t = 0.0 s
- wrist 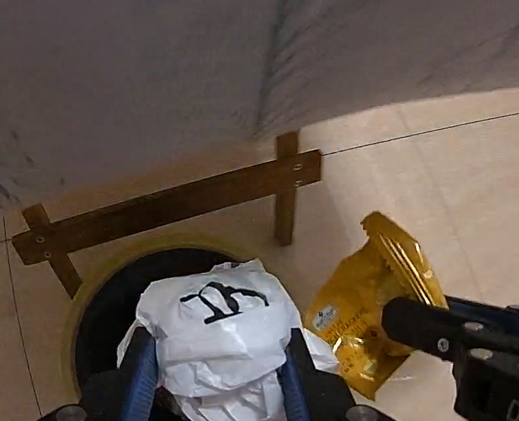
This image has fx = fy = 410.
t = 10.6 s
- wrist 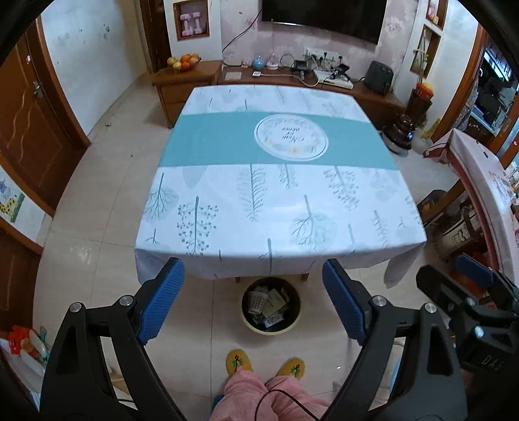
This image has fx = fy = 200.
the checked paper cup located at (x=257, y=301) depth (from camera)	728 mm
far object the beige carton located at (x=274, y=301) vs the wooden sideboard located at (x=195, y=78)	the wooden sideboard
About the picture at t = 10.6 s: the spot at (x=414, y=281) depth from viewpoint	897 mm
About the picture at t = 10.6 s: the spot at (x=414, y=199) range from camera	1265 mm
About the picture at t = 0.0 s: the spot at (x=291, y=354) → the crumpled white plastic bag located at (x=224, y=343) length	20 mm
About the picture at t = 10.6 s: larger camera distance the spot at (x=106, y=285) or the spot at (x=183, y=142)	the spot at (x=106, y=285)
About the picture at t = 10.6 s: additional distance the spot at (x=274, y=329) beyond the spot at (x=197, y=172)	227 mm
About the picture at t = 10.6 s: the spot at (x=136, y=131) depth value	1579 mm
